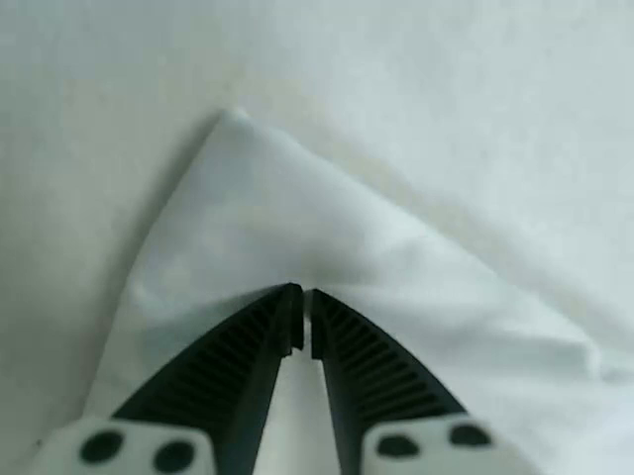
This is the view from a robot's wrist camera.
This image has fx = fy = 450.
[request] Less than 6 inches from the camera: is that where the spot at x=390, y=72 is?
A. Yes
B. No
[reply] A.
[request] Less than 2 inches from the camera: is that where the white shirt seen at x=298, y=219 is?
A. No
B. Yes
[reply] A.
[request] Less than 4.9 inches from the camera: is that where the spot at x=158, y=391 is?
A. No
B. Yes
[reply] B.
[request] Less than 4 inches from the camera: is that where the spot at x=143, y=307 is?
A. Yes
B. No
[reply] B.
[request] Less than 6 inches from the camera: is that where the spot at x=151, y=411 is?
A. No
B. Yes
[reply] B.
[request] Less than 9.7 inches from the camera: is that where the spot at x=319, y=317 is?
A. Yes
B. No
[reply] A.
